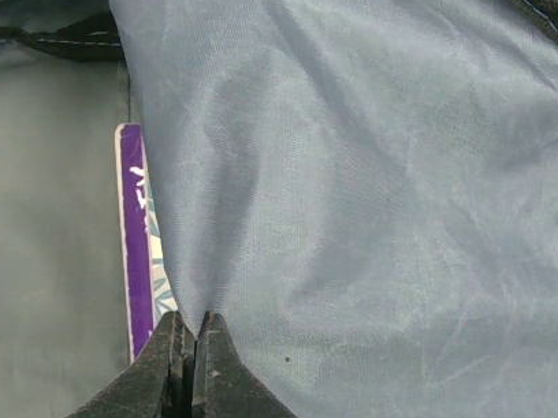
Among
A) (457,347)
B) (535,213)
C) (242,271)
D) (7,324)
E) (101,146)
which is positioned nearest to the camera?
(242,271)

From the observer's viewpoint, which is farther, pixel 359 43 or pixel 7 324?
pixel 7 324

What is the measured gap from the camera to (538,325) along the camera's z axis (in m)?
0.221

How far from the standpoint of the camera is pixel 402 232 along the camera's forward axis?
20.4 centimetres

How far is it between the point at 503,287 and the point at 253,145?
0.340 feet

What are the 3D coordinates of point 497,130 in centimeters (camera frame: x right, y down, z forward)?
(7.7, -2.8, 22.3)

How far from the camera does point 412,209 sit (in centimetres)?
20.8

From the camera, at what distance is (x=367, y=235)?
19.7 centimetres

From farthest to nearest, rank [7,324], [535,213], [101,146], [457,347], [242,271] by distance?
[101,146], [7,324], [535,213], [457,347], [242,271]

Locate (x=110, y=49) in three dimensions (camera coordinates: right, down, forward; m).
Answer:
(-0.088, -0.083, 0.307)

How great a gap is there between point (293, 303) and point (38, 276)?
0.160m

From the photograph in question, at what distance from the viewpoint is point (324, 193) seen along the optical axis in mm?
192

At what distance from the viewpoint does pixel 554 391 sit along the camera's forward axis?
0.224m

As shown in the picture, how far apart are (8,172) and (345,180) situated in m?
0.178

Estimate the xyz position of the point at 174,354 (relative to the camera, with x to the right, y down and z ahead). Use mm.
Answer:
(-20, 27, 108)

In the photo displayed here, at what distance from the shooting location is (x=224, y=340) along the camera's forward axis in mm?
116

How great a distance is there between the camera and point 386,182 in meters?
0.206

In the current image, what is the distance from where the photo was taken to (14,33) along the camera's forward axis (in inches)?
11.64

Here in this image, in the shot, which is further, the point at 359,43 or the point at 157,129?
the point at 359,43

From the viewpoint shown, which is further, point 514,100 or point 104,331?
point 104,331

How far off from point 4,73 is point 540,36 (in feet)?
0.799

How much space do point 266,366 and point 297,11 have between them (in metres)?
0.115

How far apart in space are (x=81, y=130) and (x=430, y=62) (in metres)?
0.177
